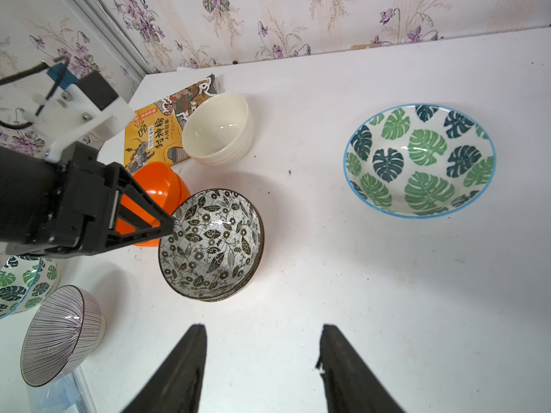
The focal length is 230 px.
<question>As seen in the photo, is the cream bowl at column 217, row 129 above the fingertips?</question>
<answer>Yes.</answer>
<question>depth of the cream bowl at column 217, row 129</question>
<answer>Approximately 0.397 m.</answer>
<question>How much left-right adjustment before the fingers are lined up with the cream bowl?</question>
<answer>Left: 0.073 m.</answer>
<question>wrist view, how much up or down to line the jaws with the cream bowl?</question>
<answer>Up: 0.018 m.</answer>
